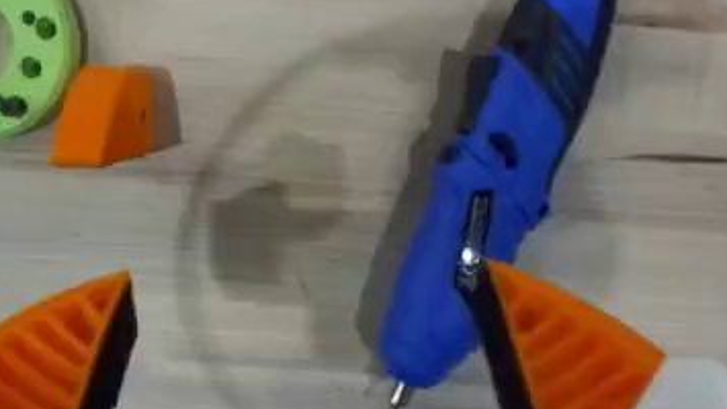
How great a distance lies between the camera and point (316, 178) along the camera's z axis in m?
0.369

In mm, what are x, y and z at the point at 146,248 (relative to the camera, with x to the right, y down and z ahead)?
(-109, 22, 367)

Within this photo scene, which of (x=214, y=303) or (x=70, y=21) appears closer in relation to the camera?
(x=70, y=21)

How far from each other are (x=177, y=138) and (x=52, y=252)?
8.7 cm

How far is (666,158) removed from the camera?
37.8 centimetres

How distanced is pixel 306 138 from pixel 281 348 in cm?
10.8

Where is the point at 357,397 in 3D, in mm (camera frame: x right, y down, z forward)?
(-4, 100, 384)

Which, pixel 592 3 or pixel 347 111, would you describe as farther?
pixel 347 111

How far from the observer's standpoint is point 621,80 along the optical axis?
0.372 meters

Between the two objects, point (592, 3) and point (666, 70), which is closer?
point (592, 3)

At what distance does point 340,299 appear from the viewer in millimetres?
377

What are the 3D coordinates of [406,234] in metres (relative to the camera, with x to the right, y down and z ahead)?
(0.020, 0.015, 0.374)

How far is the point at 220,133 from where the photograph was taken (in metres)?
0.363

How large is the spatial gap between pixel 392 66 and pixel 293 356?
15.3 centimetres

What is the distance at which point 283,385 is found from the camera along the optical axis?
1.248ft

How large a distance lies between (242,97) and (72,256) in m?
0.118

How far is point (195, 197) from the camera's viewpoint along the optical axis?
36.6 centimetres

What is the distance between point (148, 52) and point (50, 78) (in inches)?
1.88

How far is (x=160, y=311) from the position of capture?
0.371 metres

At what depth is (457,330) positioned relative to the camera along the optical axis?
1.105 feet

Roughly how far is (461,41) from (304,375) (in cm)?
18.2
